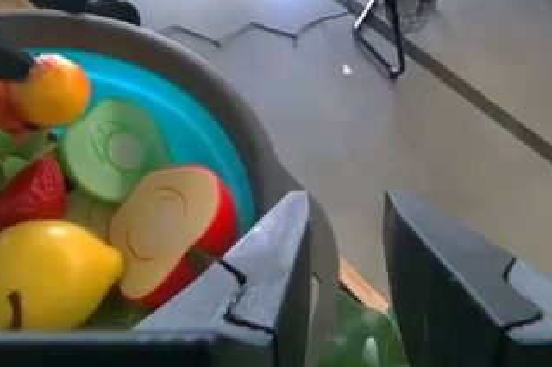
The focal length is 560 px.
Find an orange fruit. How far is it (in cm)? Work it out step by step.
Pixel: (52, 95)
Opposite edges: (25, 119), (78, 66)
Size in pixels = sqrt((78 - 25)^2 + (119 - 66)^2) = 75 px
Physical size: about 3.1 cm
Distance from the camera = focal length * physical size / size in pixels = 560 * 3.1 / 75 = 23.1 cm
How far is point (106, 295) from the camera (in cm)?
20.9
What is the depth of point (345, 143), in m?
1.689
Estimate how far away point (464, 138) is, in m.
1.784
